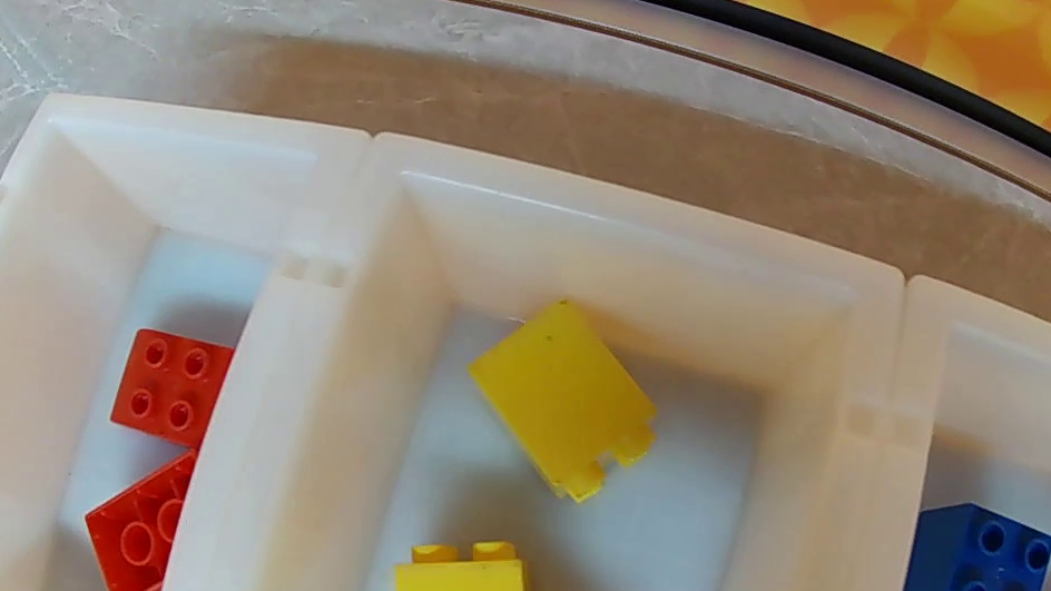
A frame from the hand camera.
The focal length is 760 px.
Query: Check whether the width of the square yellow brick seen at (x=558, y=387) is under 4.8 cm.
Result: Yep
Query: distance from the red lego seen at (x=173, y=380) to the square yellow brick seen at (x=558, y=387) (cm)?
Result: About 12.1 cm.
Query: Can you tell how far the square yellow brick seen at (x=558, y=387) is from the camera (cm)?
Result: I'd estimate 18.8 cm.
